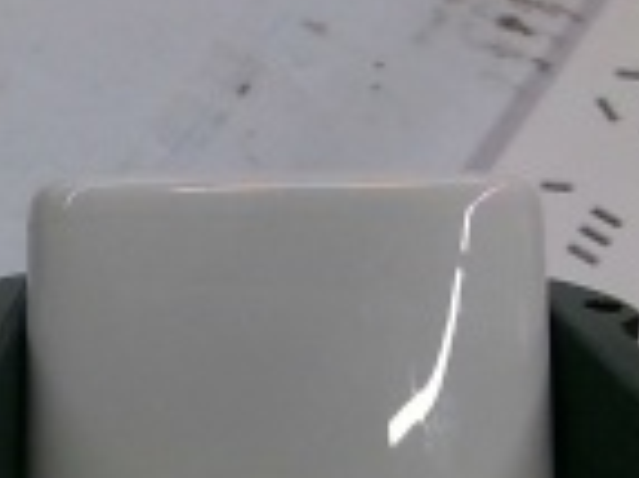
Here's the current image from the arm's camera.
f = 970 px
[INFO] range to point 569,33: 32 cm.
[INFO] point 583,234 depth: 25 cm.
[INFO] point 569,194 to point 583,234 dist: 1 cm.
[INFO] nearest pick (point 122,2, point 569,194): Point 569,194.
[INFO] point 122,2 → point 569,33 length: 14 cm.
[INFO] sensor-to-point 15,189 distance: 27 cm.
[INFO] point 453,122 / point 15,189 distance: 13 cm.
